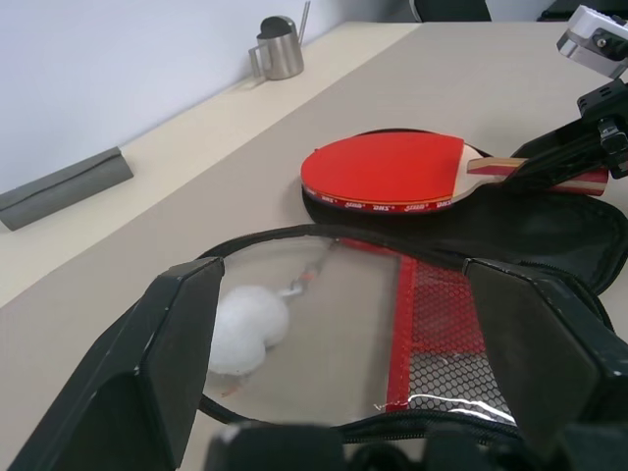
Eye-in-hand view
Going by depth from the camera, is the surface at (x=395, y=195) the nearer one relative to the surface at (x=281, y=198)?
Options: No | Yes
Yes
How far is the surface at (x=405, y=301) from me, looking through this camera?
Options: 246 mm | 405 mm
246 mm
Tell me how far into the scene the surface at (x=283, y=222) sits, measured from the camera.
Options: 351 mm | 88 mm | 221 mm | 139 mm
351 mm
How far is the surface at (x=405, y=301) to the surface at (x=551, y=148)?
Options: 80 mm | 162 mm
162 mm
